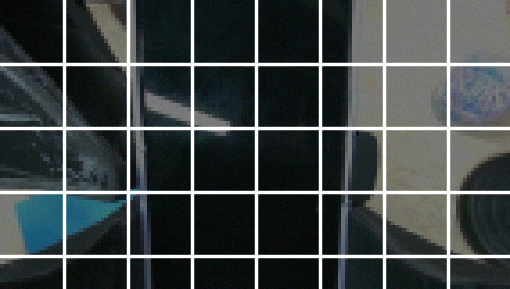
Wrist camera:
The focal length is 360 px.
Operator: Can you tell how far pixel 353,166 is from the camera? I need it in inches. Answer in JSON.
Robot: {"estimate_in": 4.7}
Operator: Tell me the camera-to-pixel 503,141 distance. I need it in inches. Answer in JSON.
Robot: {"estimate_in": 13.0}
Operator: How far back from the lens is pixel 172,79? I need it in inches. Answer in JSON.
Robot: {"estimate_in": 4.6}
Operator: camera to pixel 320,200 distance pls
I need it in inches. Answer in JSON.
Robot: {"estimate_in": 4.7}
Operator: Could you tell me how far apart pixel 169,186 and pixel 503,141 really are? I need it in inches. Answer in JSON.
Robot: {"estimate_in": 13.2}
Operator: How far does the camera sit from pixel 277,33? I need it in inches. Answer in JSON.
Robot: {"estimate_in": 4.5}
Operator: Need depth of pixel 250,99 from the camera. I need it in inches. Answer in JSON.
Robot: {"estimate_in": 4.6}
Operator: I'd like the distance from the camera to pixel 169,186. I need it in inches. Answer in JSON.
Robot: {"estimate_in": 4.7}
